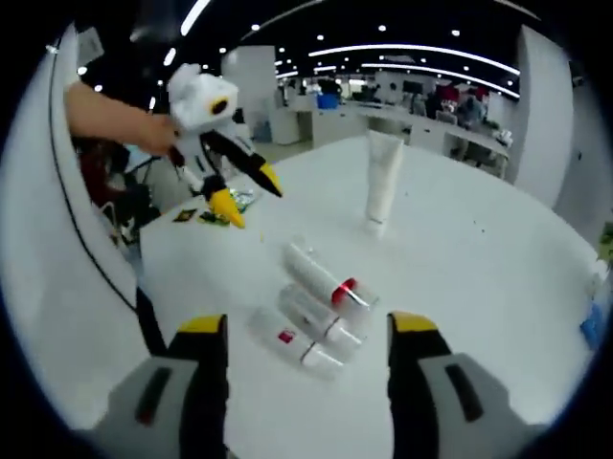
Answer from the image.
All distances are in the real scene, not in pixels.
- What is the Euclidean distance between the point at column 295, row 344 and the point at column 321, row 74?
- 6131 millimetres
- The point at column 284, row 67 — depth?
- 4049 millimetres
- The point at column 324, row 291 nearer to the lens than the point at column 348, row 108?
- yep
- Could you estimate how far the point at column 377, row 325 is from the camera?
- 221 millimetres
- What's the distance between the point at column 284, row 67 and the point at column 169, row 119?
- 5662 millimetres
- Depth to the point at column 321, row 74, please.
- 4414 millimetres
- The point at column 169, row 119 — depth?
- 179 millimetres
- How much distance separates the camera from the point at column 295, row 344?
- 187 millimetres
